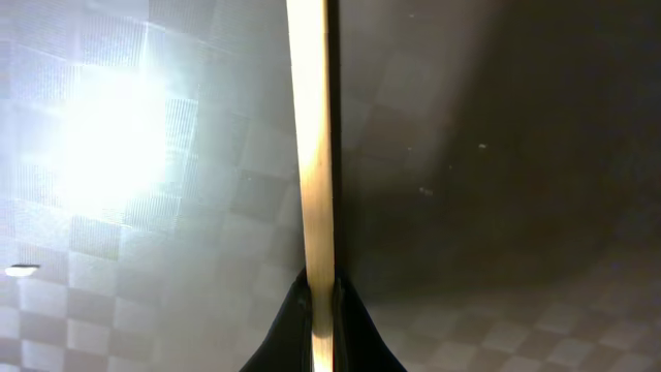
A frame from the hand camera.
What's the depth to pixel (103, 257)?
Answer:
9.1 cm
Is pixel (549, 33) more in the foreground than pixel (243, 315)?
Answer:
yes
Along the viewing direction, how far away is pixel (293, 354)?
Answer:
6.1 cm
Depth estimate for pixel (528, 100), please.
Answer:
7.9 cm
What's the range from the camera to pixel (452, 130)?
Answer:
8.1 cm
